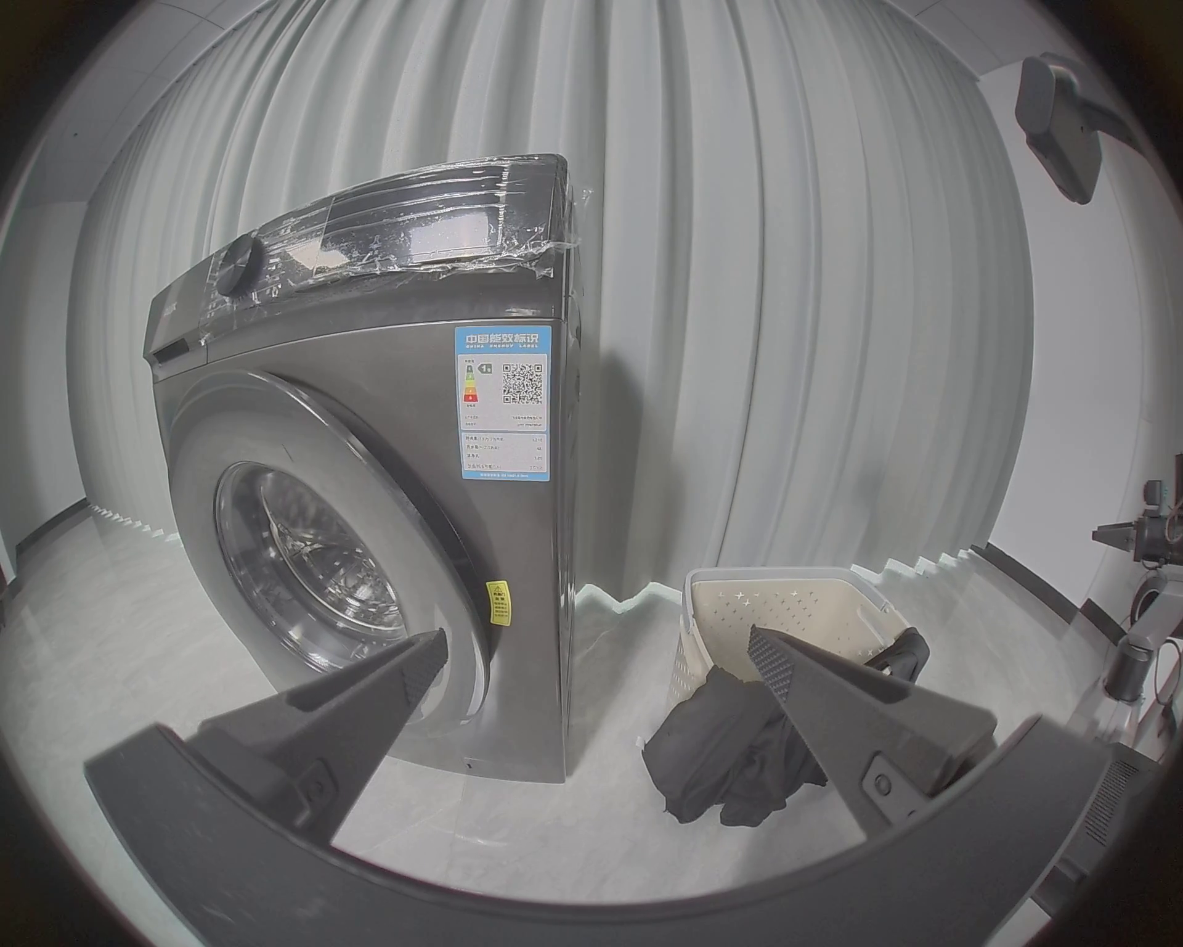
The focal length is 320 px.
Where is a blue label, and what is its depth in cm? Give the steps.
Position in the image: (503, 401)
Endpoints: (503, 326), (503, 480)
Size in the image = 480 − 326 = 154 px
Actual size ≈ 11.0 cm
Depth = focal length × actual size / size in the image = 320 × 11.0 / 154 = 22.9 cm
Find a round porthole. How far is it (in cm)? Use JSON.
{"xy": [309, 566], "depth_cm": 38.3}
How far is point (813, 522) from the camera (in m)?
0.885
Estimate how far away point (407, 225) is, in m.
0.169
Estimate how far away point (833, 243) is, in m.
0.648
